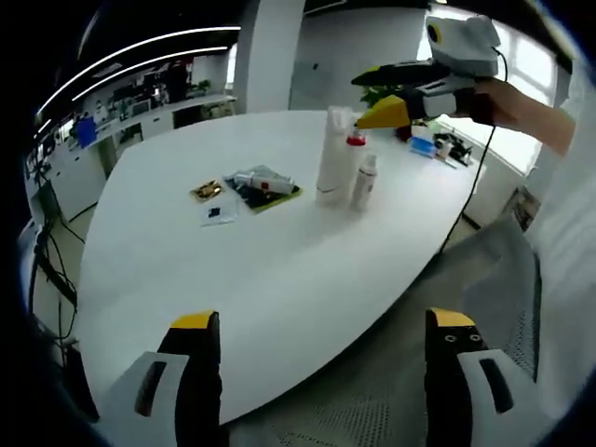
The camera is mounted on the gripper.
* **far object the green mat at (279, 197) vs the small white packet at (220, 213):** the green mat
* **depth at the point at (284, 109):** 264.4 cm
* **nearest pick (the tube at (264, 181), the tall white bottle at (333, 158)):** the tall white bottle
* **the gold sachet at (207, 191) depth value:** 36.7 cm
